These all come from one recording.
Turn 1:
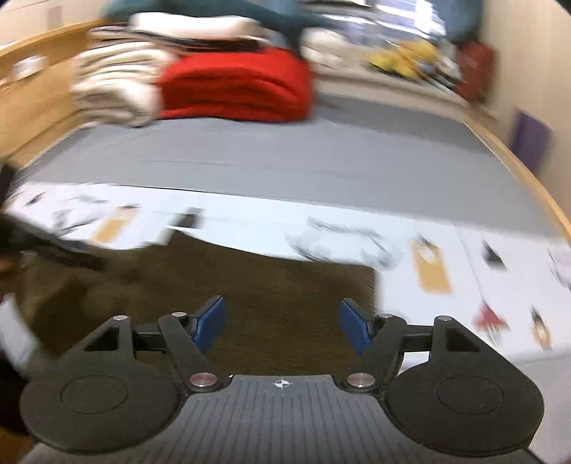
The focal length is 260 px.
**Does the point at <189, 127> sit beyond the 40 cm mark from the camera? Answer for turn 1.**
yes

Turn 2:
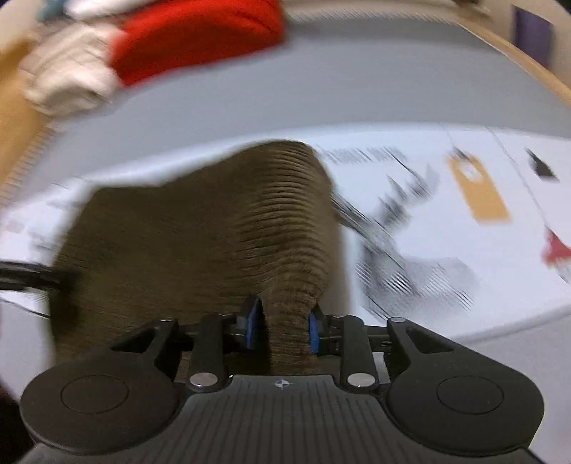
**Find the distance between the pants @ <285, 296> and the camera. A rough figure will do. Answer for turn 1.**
About 31 cm.

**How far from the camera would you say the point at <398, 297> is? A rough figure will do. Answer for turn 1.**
I'd say 36 cm.

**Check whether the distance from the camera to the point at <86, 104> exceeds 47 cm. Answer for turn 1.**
yes

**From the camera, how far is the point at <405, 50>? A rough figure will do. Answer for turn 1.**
It's roughly 113 cm from the lens.

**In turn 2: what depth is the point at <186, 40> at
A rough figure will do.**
Approximately 62 cm.

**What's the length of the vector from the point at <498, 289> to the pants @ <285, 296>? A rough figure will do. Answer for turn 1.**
approx 39 cm

